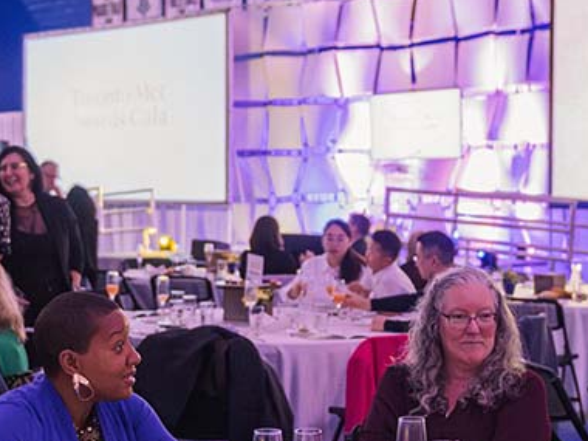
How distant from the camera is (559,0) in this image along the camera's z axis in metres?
11.4

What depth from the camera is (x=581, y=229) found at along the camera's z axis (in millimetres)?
11996

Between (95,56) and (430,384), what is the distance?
46.6 ft

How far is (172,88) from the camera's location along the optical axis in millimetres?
15884

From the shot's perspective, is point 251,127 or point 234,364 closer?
point 234,364

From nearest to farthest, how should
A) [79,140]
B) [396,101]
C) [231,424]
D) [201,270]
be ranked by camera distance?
[231,424]
[201,270]
[396,101]
[79,140]

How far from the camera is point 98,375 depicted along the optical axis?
2.70 m

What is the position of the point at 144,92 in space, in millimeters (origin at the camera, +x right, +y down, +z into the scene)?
(-1958, -1689, 16215)

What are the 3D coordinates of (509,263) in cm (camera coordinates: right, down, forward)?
(223, 45, 1243)

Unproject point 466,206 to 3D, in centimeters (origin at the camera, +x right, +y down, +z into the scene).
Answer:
(185, -15, 1295)

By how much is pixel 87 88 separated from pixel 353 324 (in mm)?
11251

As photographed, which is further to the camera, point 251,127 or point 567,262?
point 251,127

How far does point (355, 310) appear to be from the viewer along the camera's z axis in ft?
23.1

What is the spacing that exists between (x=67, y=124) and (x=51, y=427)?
1507 cm

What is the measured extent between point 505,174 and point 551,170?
1079mm

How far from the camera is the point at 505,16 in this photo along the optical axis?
12625 mm

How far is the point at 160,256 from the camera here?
42.2ft

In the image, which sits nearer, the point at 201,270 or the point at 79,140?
the point at 201,270

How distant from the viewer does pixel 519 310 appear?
716cm

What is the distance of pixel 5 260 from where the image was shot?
6265 mm

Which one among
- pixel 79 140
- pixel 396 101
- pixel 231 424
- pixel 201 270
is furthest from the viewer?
pixel 79 140

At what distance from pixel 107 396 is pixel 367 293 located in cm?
506

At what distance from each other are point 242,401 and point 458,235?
27.9 feet
